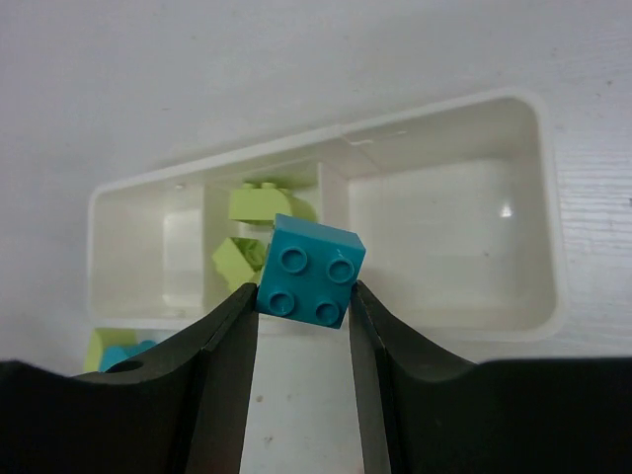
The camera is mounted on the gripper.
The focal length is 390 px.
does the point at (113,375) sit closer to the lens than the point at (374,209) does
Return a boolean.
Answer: true
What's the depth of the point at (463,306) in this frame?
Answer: 20.8cm
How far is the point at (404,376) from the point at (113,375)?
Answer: 4.8cm
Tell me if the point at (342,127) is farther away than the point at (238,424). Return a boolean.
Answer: true
